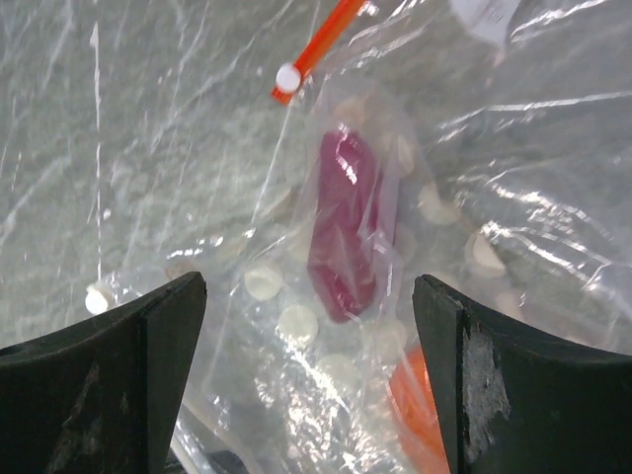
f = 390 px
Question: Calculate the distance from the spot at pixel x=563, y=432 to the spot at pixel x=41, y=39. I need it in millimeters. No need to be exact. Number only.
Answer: 489

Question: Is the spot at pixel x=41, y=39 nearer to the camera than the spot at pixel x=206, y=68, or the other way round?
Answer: spot at pixel x=206, y=68

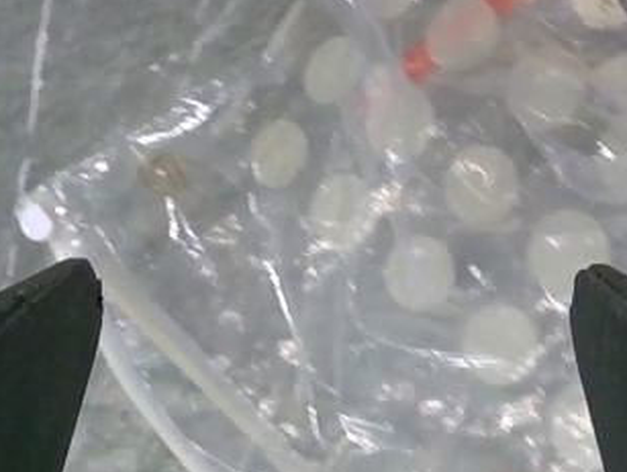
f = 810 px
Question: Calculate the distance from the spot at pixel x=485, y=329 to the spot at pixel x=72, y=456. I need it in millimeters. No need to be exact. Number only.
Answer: 190

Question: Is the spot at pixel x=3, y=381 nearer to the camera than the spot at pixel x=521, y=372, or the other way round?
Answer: spot at pixel x=3, y=381

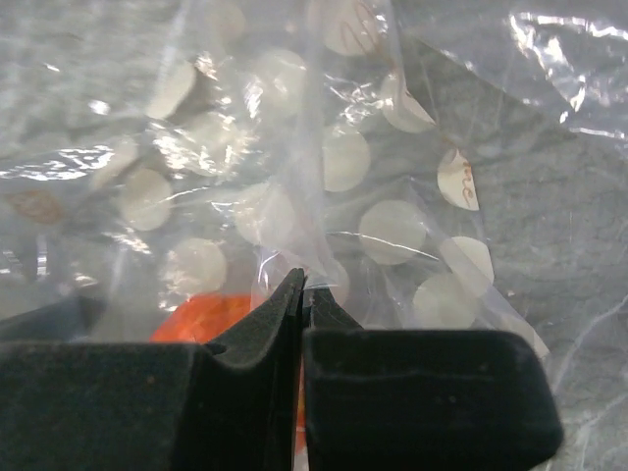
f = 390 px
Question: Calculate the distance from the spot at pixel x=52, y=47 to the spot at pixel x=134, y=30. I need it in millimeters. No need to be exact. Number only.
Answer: 43

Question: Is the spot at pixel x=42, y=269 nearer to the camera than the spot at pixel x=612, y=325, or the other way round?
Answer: spot at pixel x=612, y=325

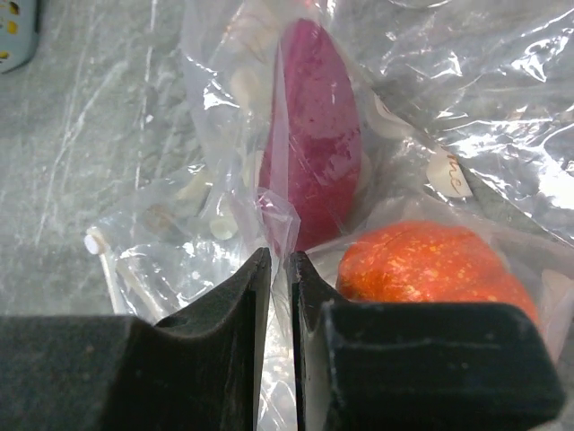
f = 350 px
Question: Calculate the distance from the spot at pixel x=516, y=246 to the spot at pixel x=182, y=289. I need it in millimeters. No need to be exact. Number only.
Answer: 216

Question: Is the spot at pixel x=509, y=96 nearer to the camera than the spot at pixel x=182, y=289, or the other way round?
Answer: spot at pixel x=509, y=96

